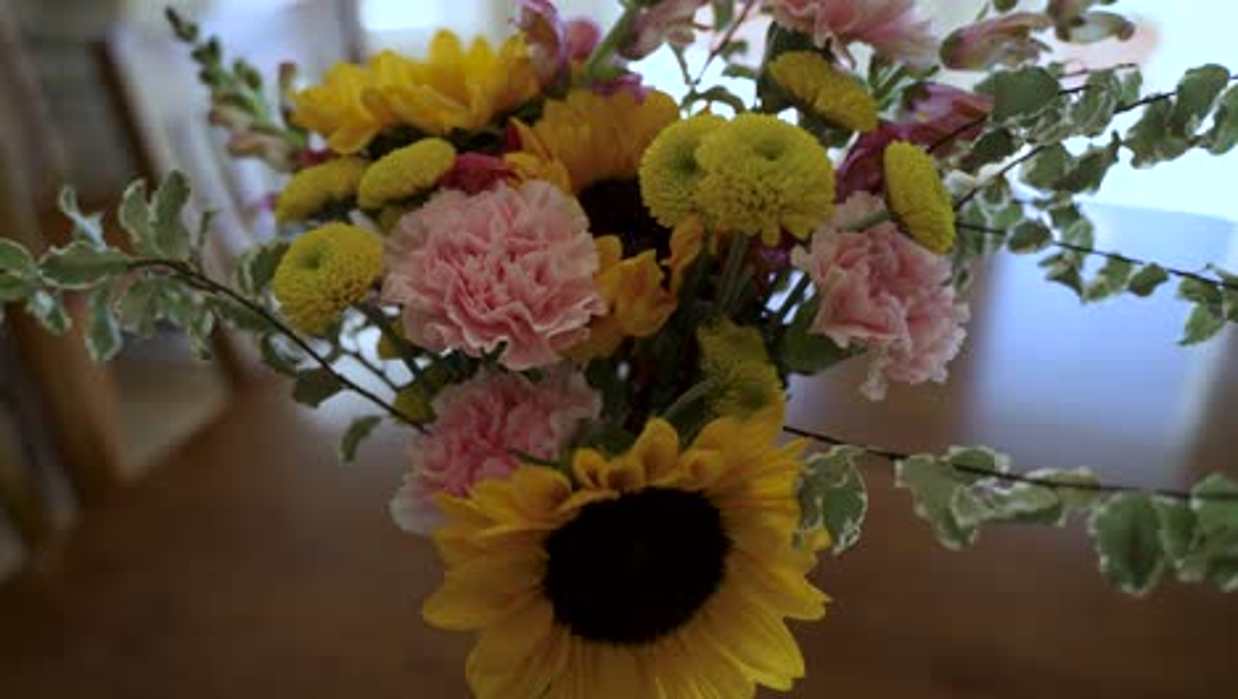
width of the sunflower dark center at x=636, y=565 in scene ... 5.7 centimetres
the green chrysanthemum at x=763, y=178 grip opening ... 4.0 centimetres
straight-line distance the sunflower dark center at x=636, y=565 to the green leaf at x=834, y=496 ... 7.4 centimetres
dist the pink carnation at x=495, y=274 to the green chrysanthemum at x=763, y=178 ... 8.3 centimetres
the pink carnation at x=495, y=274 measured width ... 6.0 centimetres
